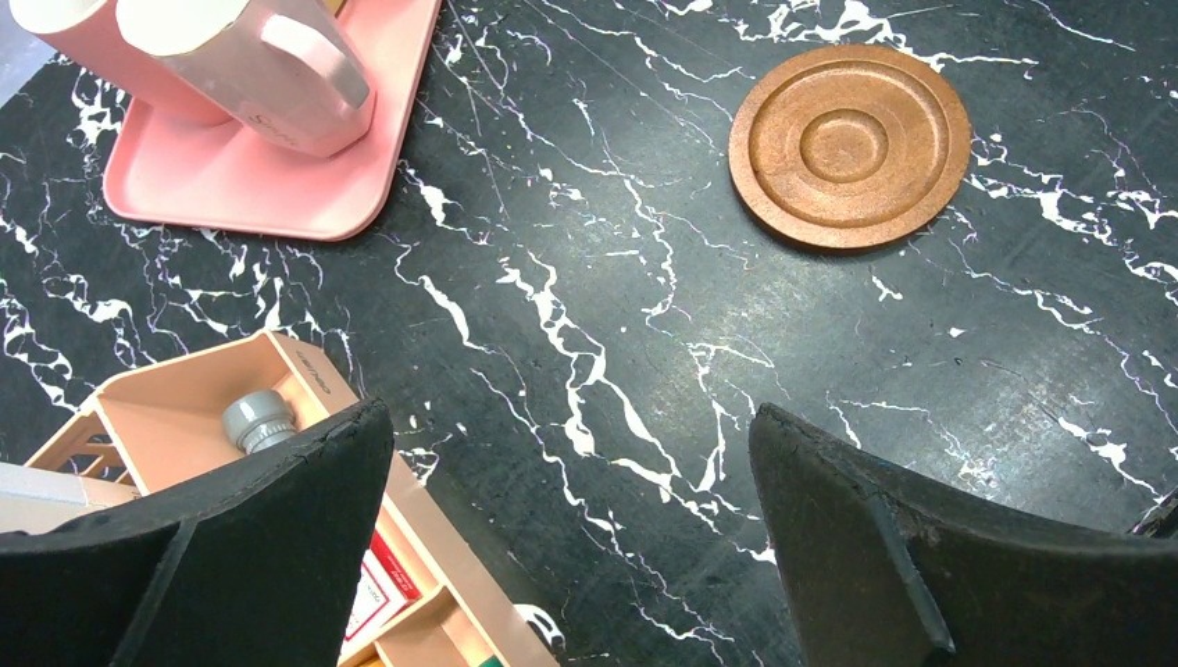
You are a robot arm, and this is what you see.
Input: I'm about to grab the brown ringed coaster at pixel column 848, row 142. How wide is it? Roughly is fine.
Output: About 0.11 m, judging by the image.
Input: Guess how far the grey cylinder at pixel column 259, row 417 is from the lens. Roughly is fine.
Output: The grey cylinder at pixel column 259, row 417 sits about 0.31 m away.
Input: Which one is more distant from the lens: the pink tray at pixel column 197, row 177 or the brown ringed coaster at pixel column 848, row 142?
Output: The pink tray is farther.
